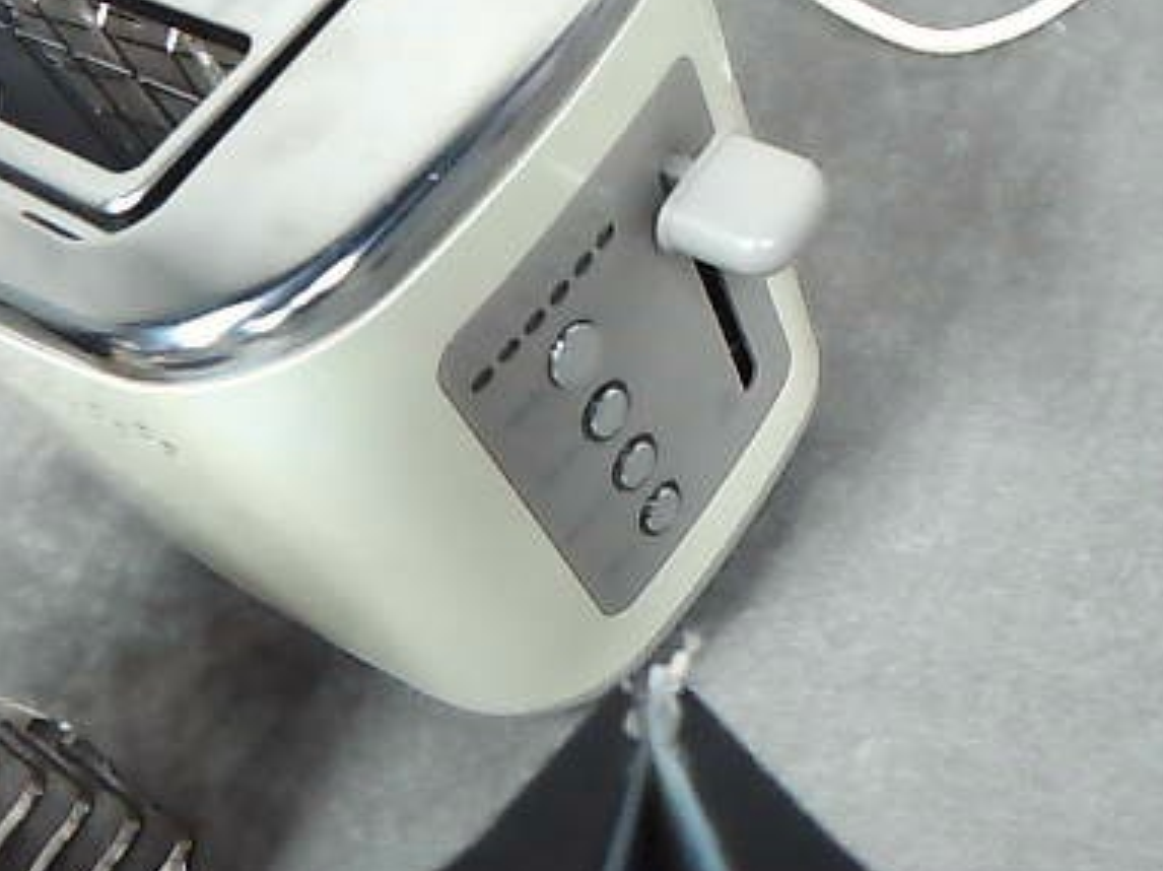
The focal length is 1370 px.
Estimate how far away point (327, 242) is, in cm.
22.4
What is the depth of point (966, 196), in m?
0.426
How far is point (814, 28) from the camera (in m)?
0.484
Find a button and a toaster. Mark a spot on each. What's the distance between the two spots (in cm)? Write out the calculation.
Button: pixel (744, 205), depth ≈ 26.2 cm
Toaster: pixel (290, 120), depth ≈ 24.0 cm
Gap in the image plane ≈ 8.1 cm
Depth gap = 26.2 - 24.0 = 2.2 cm
Straight-line distance = √(gap in the image plane² + depth gap²) = √(8.1² + 2.2²) = 8.4 cm
